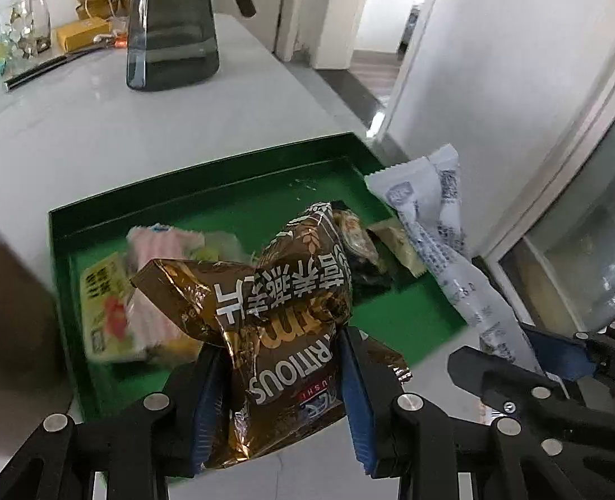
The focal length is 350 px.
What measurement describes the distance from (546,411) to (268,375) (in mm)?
91

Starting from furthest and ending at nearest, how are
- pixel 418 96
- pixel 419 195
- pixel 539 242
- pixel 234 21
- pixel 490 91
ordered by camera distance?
pixel 418 96 > pixel 539 242 > pixel 490 91 > pixel 234 21 > pixel 419 195

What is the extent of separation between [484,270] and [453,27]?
1.02m

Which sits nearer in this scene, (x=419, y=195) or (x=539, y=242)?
(x=419, y=195)

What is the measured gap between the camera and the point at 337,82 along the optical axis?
208.1cm

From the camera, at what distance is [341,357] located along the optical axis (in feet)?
0.36

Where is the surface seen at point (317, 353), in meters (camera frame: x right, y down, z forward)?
(0.004, 0.033, 0.108)

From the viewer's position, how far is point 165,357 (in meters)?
0.19

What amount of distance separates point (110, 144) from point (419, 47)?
141.7 centimetres

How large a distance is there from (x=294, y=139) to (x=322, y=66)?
2.13 meters

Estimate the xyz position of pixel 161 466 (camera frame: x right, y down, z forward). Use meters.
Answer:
(-0.031, 0.048, 0.060)

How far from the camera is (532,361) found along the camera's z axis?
0.12 meters

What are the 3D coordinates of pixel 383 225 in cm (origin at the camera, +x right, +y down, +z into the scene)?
(6.7, -2.2, 30.1)

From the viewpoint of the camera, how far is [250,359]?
0.10 meters

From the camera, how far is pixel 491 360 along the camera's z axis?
0.12m

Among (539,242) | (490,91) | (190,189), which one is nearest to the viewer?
(190,189)

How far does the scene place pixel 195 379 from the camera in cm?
8.7

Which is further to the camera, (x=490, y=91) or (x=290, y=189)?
(x=490, y=91)

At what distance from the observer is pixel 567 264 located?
3.624 feet

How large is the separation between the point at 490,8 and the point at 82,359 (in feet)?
4.69

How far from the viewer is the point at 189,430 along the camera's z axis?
0.228 ft

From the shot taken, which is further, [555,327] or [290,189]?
[555,327]

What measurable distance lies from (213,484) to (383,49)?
113.69 inches
